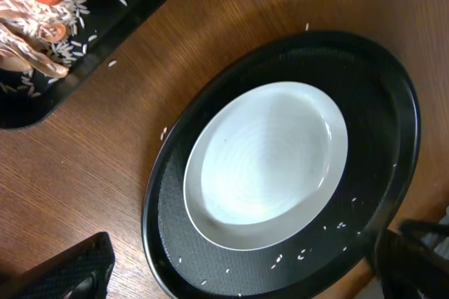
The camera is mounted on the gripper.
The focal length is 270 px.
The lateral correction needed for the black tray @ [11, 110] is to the left.
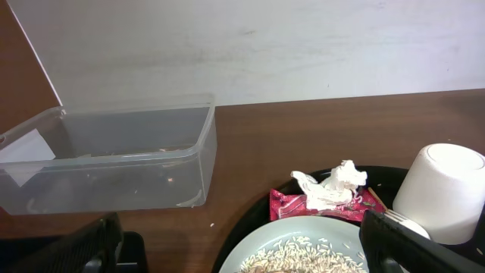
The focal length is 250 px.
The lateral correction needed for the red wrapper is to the right.
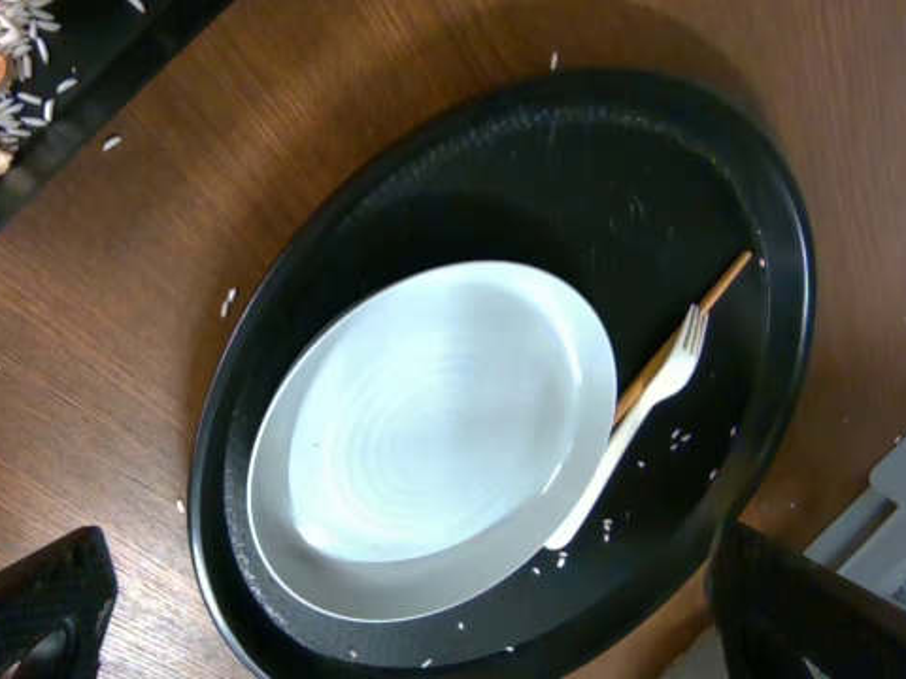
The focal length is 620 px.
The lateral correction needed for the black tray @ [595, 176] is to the right.
